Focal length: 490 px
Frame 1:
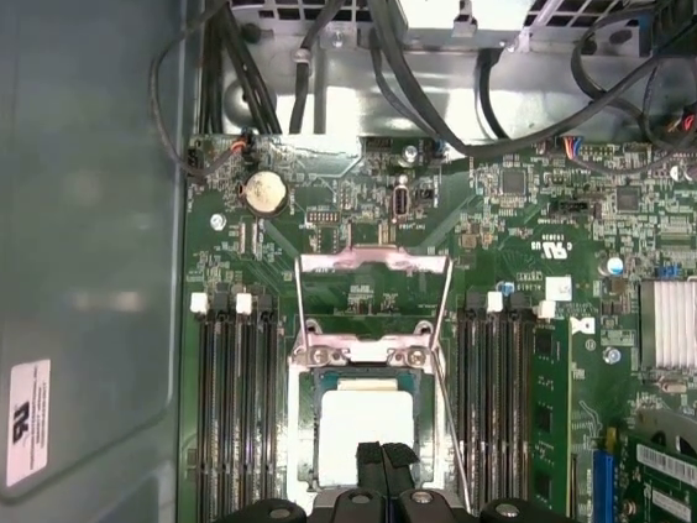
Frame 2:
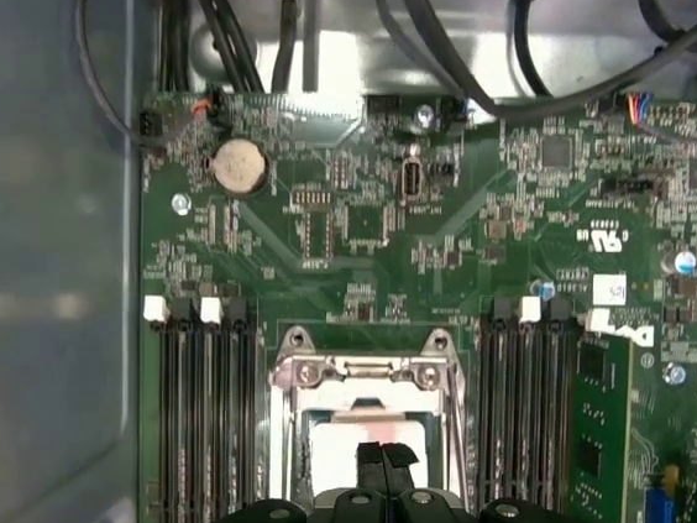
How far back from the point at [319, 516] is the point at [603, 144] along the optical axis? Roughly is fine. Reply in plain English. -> About 81 mm.
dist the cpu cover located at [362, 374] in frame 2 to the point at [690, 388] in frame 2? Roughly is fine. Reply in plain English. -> approx 130 mm
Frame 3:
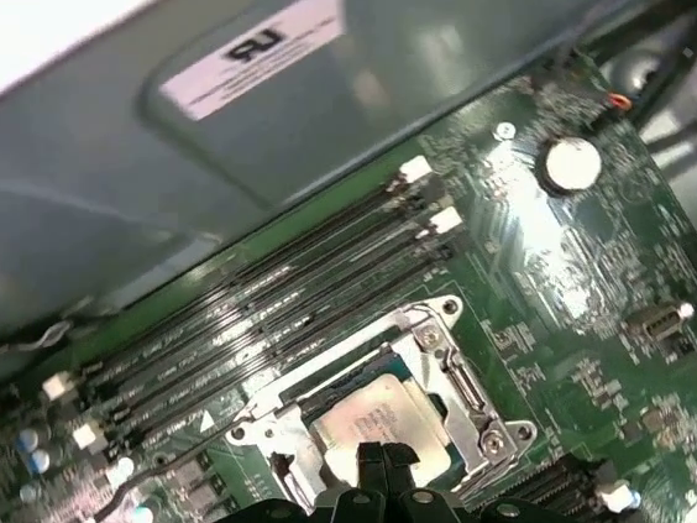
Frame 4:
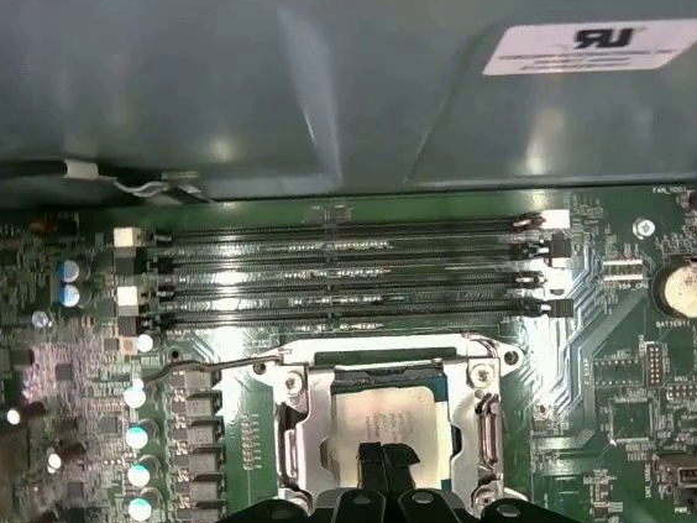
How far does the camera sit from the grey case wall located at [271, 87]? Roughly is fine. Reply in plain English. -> Looks like 92 mm.
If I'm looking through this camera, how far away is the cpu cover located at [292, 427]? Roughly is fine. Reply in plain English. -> I'd say 180 mm.
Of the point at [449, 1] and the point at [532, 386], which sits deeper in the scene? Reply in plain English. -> the point at [532, 386]
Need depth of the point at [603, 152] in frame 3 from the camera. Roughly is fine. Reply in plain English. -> 187 mm from the camera.
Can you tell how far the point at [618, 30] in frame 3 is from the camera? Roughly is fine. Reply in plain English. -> Roughly 201 mm from the viewpoint.
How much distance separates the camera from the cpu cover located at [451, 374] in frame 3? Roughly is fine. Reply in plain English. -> Around 180 mm.
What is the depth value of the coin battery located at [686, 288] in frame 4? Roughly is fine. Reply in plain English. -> Depth: 176 mm.
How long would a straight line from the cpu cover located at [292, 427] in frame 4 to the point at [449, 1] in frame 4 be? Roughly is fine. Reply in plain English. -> They're about 154 mm apart.
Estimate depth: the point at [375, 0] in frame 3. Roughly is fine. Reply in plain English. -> 83 mm from the camera.
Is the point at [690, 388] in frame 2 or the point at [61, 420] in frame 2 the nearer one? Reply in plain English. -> That's the point at [61, 420] in frame 2.
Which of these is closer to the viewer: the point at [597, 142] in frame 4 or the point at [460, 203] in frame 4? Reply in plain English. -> The point at [597, 142] in frame 4, it seems.
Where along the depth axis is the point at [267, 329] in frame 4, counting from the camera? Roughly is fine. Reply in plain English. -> 184 mm, roughly.
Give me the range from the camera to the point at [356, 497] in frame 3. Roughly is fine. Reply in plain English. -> It's 110 mm away.
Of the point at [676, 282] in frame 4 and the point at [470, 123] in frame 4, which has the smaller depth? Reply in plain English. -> Going with the point at [470, 123] in frame 4.
